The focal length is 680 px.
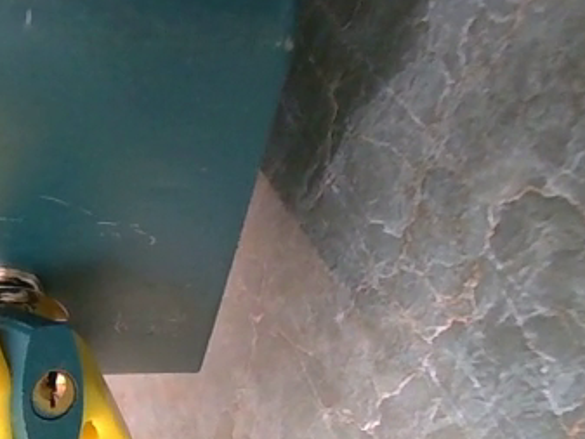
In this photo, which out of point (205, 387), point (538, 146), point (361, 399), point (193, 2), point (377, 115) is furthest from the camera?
point (205, 387)

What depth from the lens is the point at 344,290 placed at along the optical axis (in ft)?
0.616

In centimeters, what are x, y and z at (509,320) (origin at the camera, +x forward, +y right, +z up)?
(13.3, 4.1, -2.0)

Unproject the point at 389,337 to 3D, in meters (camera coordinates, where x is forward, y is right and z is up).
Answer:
(0.171, 0.024, -0.030)

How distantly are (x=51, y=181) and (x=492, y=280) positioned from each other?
8.7 centimetres

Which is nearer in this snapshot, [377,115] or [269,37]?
[269,37]

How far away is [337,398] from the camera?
0.202 meters

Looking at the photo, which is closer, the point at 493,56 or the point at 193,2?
the point at 193,2

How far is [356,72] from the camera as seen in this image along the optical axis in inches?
6.45

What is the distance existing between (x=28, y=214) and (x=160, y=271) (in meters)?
0.033

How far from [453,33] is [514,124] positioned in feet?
0.073

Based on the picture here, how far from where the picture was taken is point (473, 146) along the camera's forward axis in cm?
13.4

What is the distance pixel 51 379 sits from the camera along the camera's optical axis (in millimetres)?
111

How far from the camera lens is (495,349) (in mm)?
138

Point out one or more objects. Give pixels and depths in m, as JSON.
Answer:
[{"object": "small teal padlock", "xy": [49, 387], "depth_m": 0.111}]

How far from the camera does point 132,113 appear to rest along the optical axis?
2.96 inches

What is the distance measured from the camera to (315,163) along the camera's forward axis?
7.46 inches
